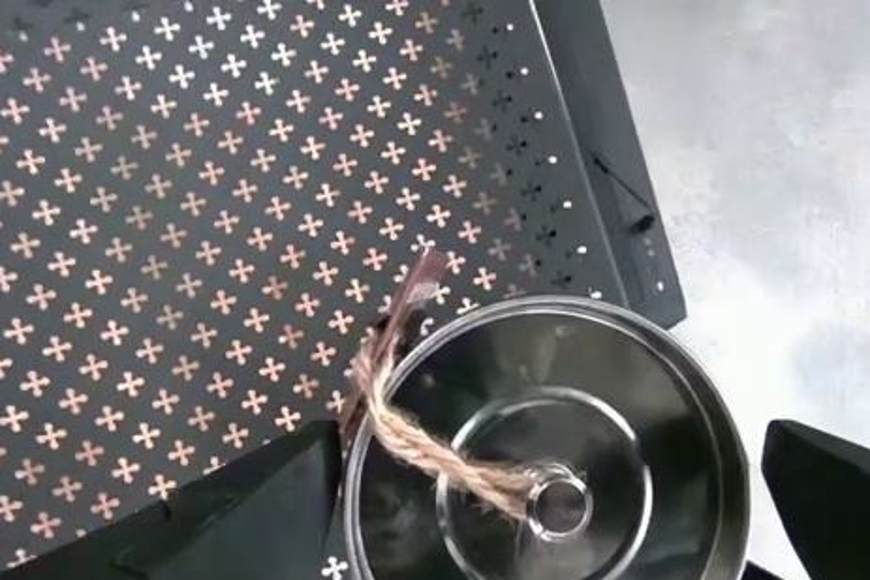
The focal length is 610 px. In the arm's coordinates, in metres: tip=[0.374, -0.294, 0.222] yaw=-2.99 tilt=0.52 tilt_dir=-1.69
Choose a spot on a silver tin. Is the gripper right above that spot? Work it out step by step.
Silver tin: pixel (542, 498)
Spot straight below the gripper: (553, 440)
Error right in the picture ≈ -0.003 m
Error up in the picture ≈ -0.012 m
Picture right, in the arm's axes = (cos(yaw), sin(yaw)) = (cos(-2.99), sin(-2.99)) = (-0.989, -0.151)
Picture up, in the arm's axes = (-sin(yaw), cos(yaw)) = (0.151, -0.989)
Move = error right * picture right + error up * picture up = -0.003 * (-0.989, -0.151) + (-0.012) * (0.151, -0.989) = (0.001, 0.012) m
Goal = tip + move = (0.374, -0.294) + (0.001, 0.012) = (0.375, -0.282) m
Length of the move = sqrt(0.001^2 + 0.012^2) = 0.012 m
Lined up (within 0.02 m)? 0.012 < 0.02, so yes
